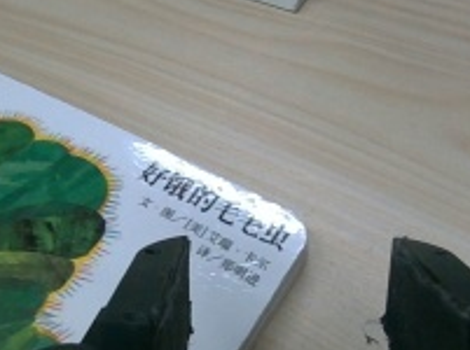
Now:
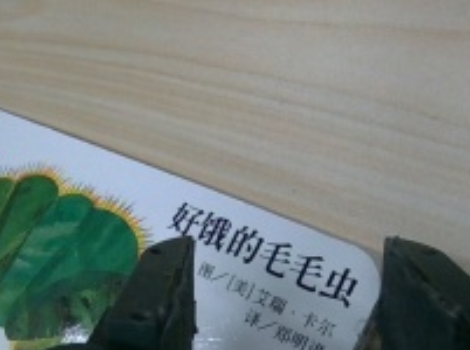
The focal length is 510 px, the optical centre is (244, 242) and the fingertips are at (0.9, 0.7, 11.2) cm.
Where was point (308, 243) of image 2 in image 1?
[256, 204]
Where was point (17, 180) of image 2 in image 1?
out of view
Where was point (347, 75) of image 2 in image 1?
[309, 101]
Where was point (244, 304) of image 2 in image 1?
[197, 241]
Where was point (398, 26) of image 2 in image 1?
[353, 78]
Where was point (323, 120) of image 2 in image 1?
[285, 125]
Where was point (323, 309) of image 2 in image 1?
[261, 250]
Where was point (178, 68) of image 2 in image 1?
[169, 68]
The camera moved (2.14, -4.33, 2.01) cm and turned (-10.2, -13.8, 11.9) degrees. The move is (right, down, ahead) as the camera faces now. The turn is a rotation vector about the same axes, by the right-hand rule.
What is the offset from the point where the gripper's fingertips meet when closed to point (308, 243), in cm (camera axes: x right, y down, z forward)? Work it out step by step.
Same point in image 1: (256, 204)
Lens distortion: small
Corrected for the turn = (256, 204) rotated by (10.2, 13.8, -11.9) degrees = (365, 93)
Shift in y = 93 - 243 = -150 px
Pixels from centre = 93 - 242 = -149 px
Depth = (focal length · move down - pixels from centre · move ahead) / shift = (510 · (-4.33) - (-149) · 2.01) / (-150) = (-2208.3 - (-299.49)) / (-150) = -1908.81 / (-150) = 12.7 cm
Right of the camera = (x - centre x) · depth / focal length = (308 - 244) · 12.7 / 510 = 1.6 cm
Down from the camera = (y - centre y) · depth / focal length = (243 - 242) · 12.7 / 510 = 0.0 cm
From the fingertips = (right, down, depth) - fingertips = (1.6, 0.0, 12.7) - (0.9, 0.7, 11.2) = (0.7, -0.7, 1.5) cm
Would closing now pinch that exact spot? no
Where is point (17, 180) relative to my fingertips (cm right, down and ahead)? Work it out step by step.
Same point in image 1: out of view, so can't triangulate
Depth by eye ≈ 18.1 cm
Right of the camera = (x - centre x) · depth / focal length = (17 - 244) · 18.1 / 510 = -8.1 cm
Down from the camera = (y - centre y) · depth / focal length = (180 - 242) · 18.1 / 510 = -2.2 cm
From the fingertips = (right, down, depth) - fingertips = (-8.1, -2.2, 18.1) - (0.9, 0.7, 11.2) = (-9.0, -2.9, 6.9) cm
Would closing now pinch that exact spot? no
